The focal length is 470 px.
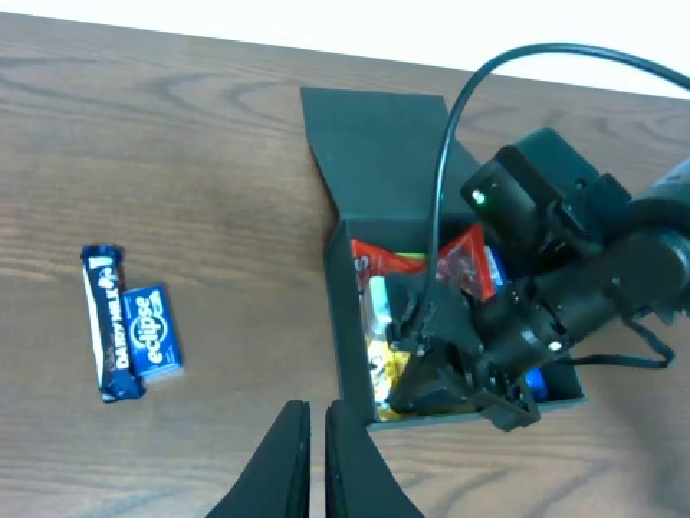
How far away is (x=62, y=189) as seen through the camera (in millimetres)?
458

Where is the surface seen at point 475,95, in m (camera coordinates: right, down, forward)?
(0.183, -0.231, 0.672)

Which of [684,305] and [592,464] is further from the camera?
[592,464]

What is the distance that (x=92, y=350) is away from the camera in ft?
1.318

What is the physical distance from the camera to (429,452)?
440 mm

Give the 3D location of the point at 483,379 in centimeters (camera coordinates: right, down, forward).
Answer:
(8.9, 7.8, 30.7)

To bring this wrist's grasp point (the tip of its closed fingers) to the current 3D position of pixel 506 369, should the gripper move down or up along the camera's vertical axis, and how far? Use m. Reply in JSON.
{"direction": "down", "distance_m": 0.040}

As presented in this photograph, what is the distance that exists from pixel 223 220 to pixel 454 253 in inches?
9.39

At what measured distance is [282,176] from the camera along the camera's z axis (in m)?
0.532

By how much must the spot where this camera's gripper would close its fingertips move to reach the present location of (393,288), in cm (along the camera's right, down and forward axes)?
(3.9, -1.4, 22.3)

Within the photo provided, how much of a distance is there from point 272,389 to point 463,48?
1.751 feet

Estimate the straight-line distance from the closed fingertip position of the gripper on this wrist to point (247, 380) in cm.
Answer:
35.0

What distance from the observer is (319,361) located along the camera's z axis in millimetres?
451

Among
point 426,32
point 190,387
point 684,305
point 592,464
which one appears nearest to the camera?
point 684,305

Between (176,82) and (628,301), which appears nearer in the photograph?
(628,301)

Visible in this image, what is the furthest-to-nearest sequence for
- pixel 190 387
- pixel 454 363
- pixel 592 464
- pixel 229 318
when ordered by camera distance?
pixel 592 464, pixel 229 318, pixel 190 387, pixel 454 363

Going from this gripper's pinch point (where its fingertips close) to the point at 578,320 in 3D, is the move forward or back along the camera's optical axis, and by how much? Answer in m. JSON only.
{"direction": "forward", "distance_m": 0.194}

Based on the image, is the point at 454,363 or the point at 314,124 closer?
the point at 454,363

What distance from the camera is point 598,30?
2.182 ft

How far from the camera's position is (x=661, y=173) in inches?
27.45

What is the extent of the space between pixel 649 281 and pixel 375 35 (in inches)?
20.28

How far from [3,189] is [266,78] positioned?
325 millimetres

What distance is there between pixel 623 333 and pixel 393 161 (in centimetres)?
33.0

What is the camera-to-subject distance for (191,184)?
0.497 metres

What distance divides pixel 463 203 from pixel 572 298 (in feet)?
0.705

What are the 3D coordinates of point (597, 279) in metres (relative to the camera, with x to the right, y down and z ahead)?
(0.140, 0.012, 0.269)

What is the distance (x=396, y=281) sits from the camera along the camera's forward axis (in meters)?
0.324
